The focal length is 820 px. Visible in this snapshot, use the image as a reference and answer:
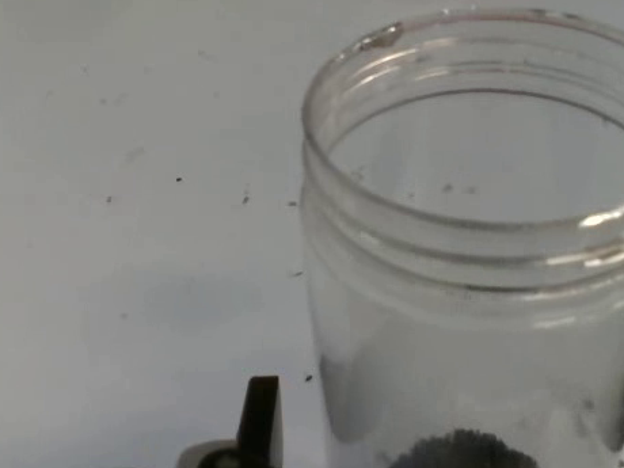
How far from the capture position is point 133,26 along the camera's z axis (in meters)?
0.558

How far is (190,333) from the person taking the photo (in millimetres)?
344

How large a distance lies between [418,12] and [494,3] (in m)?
0.050

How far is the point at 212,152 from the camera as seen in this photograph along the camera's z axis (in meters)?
0.441

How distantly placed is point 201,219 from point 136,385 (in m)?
0.103

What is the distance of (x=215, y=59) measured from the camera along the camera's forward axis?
517 millimetres

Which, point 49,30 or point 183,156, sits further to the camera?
point 49,30

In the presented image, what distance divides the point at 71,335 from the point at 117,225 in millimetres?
71

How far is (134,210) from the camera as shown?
1.342 feet

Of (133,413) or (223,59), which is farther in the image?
(223,59)

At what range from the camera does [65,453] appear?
0.995 ft

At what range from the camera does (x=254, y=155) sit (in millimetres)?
437

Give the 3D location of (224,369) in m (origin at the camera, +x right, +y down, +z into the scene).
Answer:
(-0.035, 0.055, 0.328)

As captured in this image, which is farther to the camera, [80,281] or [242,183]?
[242,183]

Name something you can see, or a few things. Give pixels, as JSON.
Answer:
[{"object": "jar", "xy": [497, 205]}]

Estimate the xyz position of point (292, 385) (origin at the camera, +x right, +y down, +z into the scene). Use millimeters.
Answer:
(-8, 60, 319)

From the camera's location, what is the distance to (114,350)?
0.340 meters

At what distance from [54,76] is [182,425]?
28.9 cm
